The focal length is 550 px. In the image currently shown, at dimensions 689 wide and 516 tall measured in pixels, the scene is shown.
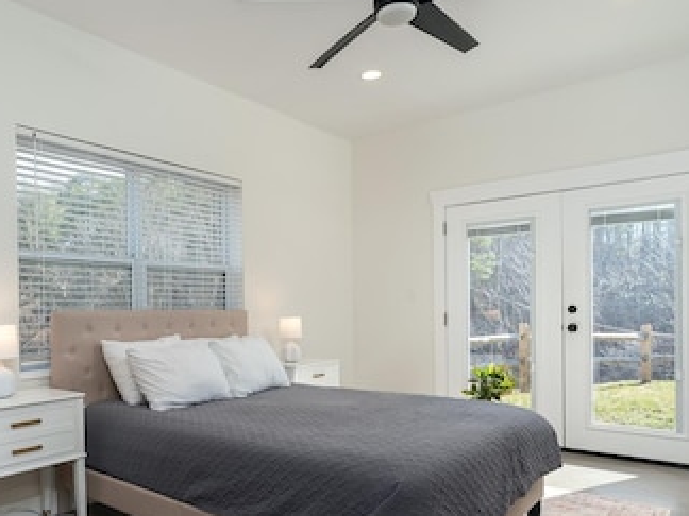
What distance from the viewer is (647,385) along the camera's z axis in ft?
14.0

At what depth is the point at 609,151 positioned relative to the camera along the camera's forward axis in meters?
4.48

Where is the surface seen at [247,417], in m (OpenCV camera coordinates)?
(-0.47, 0.76, 2.48)

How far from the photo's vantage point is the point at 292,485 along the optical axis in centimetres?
188

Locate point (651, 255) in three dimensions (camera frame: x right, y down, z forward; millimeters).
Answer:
(2082, 31, 4341)

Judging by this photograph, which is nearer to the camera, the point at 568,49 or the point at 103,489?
the point at 103,489

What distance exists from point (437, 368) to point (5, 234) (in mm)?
3624

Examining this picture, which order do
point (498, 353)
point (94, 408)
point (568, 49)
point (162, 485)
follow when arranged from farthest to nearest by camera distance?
point (498, 353)
point (568, 49)
point (94, 408)
point (162, 485)

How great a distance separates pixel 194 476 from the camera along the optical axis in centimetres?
212

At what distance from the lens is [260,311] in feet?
14.1

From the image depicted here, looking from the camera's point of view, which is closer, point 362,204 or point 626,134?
point 626,134

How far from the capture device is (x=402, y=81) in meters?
4.23

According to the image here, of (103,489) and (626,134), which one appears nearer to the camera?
(103,489)

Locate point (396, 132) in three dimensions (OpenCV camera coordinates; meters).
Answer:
(0.41, -1.11, 5.34)

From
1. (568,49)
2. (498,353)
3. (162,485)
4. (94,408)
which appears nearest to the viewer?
(162,485)

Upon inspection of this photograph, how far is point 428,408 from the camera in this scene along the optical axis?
2.74 m

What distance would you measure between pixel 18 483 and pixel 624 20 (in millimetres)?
4280

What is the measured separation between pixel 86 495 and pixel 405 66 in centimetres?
334

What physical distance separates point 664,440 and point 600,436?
0.38 metres

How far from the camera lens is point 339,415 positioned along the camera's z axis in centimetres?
254

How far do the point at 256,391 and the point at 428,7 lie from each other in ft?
7.16

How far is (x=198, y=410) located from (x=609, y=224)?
11.0ft

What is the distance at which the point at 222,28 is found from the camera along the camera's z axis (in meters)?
3.23
